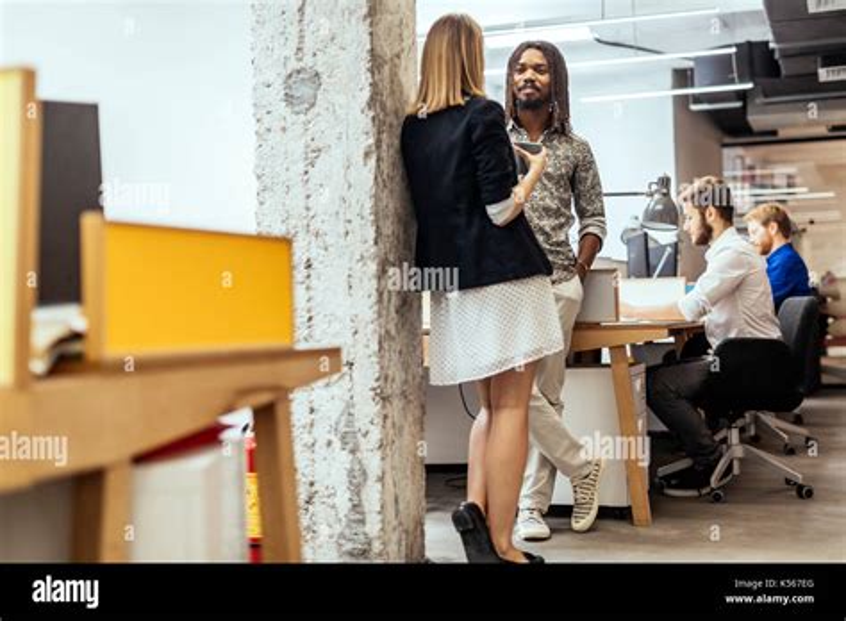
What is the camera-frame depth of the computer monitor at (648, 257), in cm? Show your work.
Opposite edges: (626, 253), (678, 253)
True span parallel to the image plane: about 27.9 cm
Span in the image = 678 - 626 = 52 px
Focal length: about 1070 px
Depth = focal length * true span / span in the image = 1070 * 27.9 / 52 = 574.1 cm
